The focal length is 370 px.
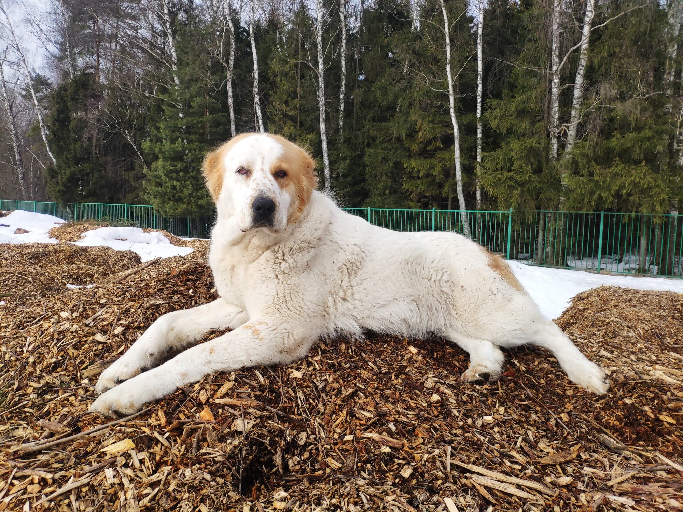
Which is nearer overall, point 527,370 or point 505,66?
point 527,370

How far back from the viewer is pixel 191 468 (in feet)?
5.29

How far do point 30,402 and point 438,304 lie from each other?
260cm

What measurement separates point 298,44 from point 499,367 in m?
20.1

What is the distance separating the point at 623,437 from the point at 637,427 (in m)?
0.15

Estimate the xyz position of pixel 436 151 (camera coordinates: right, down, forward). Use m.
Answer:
(4.23, -4.67, 16.62)

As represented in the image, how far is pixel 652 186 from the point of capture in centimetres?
1052

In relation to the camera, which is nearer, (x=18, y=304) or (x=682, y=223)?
(x=18, y=304)

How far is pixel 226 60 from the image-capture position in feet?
65.6

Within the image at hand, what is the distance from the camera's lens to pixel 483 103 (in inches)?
625

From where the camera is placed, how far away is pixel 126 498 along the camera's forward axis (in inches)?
58.2

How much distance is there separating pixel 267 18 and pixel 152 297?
20068 millimetres

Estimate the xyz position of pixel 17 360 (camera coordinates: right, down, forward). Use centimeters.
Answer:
(-205, 66, 236)

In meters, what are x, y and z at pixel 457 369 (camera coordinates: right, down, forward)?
(0.81, 0.79, 2.61)

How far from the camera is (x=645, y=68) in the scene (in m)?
11.3

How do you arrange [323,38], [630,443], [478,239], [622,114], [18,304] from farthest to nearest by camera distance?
[323,38] → [478,239] → [622,114] → [18,304] → [630,443]

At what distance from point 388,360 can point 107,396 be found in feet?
5.35

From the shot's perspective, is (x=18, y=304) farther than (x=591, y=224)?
No

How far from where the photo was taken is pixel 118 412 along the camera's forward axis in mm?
1895

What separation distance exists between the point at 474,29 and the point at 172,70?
559 inches

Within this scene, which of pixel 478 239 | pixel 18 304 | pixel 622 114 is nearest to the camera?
pixel 18 304

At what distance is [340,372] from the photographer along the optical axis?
2.34 metres

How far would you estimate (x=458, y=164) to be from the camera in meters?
14.2
